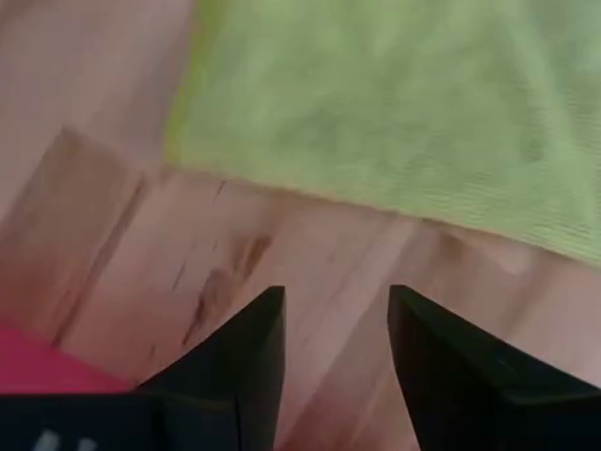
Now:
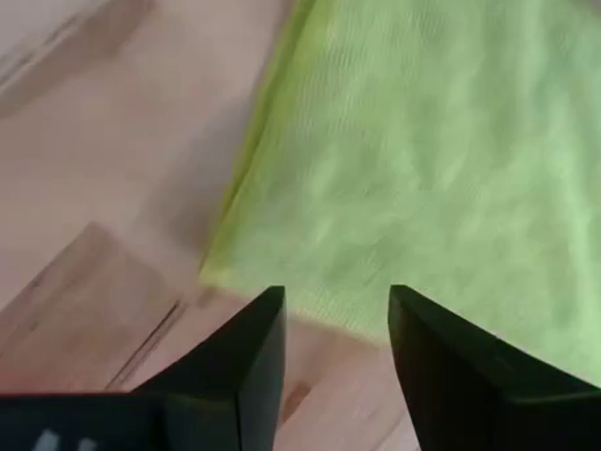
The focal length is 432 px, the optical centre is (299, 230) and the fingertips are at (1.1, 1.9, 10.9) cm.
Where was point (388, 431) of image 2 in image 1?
[353, 268]
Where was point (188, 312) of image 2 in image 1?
[153, 190]
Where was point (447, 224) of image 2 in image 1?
[388, 85]
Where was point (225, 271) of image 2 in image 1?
[182, 150]
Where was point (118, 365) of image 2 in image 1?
[99, 245]
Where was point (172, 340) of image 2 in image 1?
[143, 215]
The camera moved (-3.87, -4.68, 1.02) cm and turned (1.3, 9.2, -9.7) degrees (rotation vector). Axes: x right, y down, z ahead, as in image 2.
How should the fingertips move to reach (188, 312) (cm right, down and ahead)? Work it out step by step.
Match in image 1: (153, 190)
Lens distortion: small
Corrected for the turn = (153, 190) rotated by (-1.3, -9.2, 9.7) degrees = (80, 166)
Parallax in y = 166 - 312 = -146 px
Pixels from centre = 166 - 230 = -64 px
Depth = (focal length * move down - pixels from centre * move ahead) / parallax = (432 * (-4.68) - (-64) * 1.02) / (-146) = (-2021.76 - (-65.28)) / (-146) = -1956.48 / (-146) = 13.4 cm
Right of the camera = (x - centre x) * depth / focal length = (188 - 299) * 13.4 / 432 = -3.4 cm
Down from the camera = (y - centre y) * depth / focal length = (312 - 230) * 13.4 / 432 = 2.5 cm
Offset = (right, down, depth) - fingertips = (-3.4, 2.5, 13.4) - (1.1, 1.9, 10.9) = (-4.5, 0.6, 2.5) cm
Between the fingers? no
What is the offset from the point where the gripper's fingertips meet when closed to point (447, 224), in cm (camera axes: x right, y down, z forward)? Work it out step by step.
Match in image 1: (388, 85)
Lens distortion: small
Corrected for the turn = (388, 85) rotated by (-1.3, -9.2, 9.7) degrees = (339, 110)
Parallax in y = 110 - 224 = -114 px
Pixels from centre = 110 - 230 = -120 px
Depth = (focal length * move down - pixels from centre * move ahead) / parallax = (432 * (-4.68) - (-120) * 1.02) / (-114) = (-2021.76 - (-122.4)) / (-114) = -1899.36 / (-114) = 16.7 cm
Right of the camera = (x - centre x) * depth / focal length = (447 - 299) * 16.7 / 432 = 5.7 cm
Down from the camera = (y - centre y) * depth / focal length = (224 - 230) * 16.7 / 432 = -0.2 cm
Offset = (right, down, depth) - fingertips = (5.7, -0.2, 16.7) - (1.1, 1.9, 10.9) = (4.6, -2.1, 5.8) cm
Between the fingers? no
